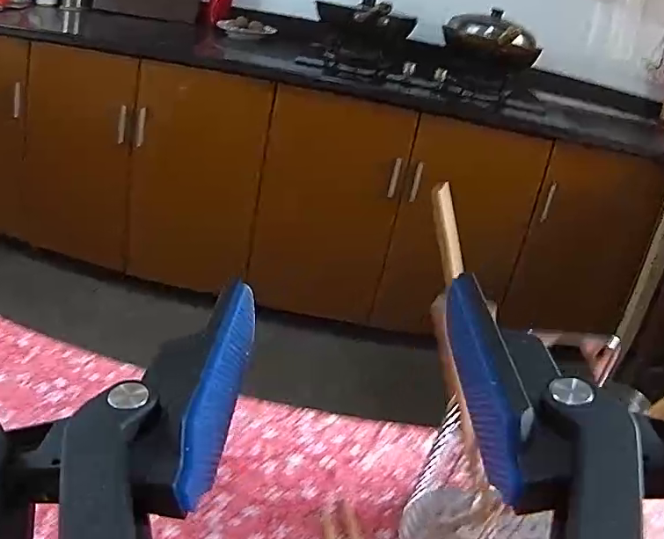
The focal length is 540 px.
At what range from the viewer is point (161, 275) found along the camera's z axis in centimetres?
156.9

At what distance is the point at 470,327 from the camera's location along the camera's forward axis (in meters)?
0.10

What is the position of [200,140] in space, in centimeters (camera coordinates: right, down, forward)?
(-34.6, -32.8, 135.9)

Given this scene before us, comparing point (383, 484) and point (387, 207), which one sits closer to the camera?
point (383, 484)

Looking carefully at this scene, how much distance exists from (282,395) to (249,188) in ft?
1.79

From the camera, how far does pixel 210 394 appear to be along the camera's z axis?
3.55 inches

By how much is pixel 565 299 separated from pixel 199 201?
110.1 centimetres

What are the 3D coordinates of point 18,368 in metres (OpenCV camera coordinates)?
(-0.267, 0.098, 0.409)

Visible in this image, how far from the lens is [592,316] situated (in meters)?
1.56

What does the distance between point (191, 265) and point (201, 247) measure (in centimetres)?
7.2

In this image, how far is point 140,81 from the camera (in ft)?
4.24

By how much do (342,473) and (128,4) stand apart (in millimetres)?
1762

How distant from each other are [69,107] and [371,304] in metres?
1.02

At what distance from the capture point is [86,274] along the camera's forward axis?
5.250 ft

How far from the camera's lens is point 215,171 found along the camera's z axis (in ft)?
4.59

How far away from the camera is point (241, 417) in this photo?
0.44 metres

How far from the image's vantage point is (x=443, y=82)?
1.41 meters

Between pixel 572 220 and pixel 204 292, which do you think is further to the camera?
pixel 204 292

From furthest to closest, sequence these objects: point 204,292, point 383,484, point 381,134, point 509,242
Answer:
point 204,292
point 509,242
point 381,134
point 383,484

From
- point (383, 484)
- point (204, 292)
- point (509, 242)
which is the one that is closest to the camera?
point (383, 484)

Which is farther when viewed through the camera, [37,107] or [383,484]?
[37,107]

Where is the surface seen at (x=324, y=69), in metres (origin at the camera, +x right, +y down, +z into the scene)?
(-0.022, -0.512, 1.335)

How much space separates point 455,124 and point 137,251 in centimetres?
96.8
